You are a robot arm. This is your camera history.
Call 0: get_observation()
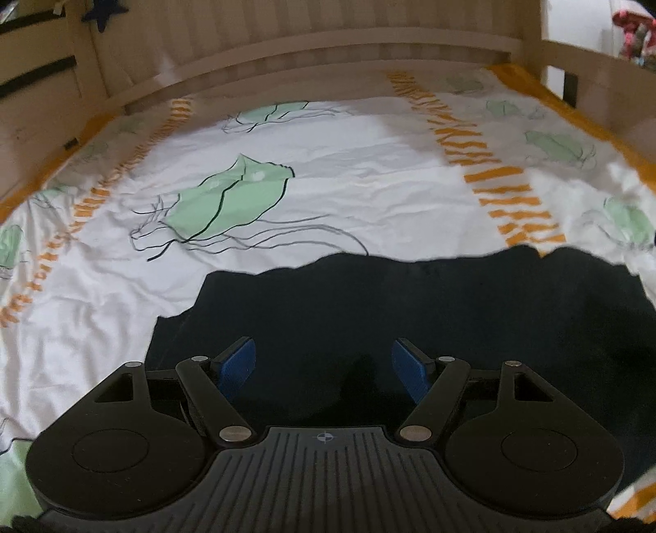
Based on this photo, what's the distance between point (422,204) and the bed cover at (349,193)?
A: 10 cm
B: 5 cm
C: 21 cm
A
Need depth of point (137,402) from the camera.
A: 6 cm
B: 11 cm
A
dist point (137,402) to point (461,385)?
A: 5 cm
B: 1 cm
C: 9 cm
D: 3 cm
C
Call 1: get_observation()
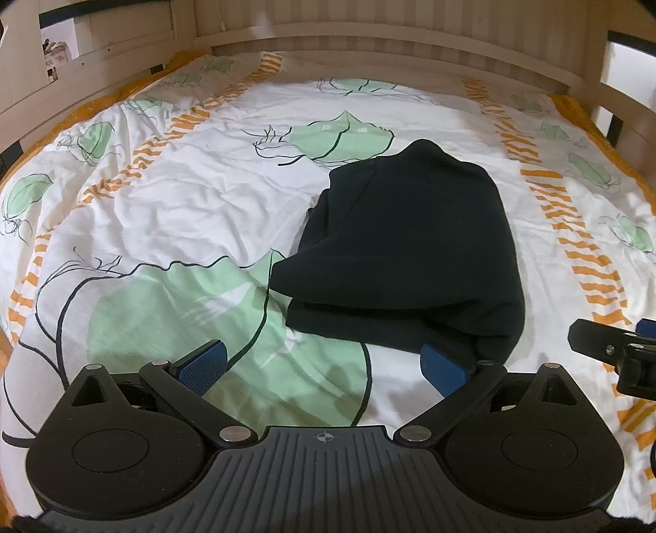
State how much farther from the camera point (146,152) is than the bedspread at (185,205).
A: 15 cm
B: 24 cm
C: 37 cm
A
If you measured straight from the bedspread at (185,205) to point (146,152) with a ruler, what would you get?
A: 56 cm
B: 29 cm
B
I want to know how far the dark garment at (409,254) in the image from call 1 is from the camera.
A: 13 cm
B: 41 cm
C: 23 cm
C
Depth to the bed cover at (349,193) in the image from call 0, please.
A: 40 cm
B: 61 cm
A
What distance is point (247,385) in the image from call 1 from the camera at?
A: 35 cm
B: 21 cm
B
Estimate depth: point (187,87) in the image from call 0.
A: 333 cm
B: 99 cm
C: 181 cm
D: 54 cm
B
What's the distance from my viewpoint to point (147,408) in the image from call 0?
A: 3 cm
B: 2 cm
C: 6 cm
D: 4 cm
C
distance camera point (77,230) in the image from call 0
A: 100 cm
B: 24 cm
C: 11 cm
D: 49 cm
D
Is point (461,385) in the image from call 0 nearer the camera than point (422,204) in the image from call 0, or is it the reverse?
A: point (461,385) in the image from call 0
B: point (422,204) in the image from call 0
A
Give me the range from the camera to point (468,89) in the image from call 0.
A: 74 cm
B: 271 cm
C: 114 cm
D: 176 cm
A
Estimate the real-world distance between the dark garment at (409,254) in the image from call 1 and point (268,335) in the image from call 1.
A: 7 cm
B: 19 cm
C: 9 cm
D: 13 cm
D
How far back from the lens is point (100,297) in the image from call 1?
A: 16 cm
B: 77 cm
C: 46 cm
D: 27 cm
A
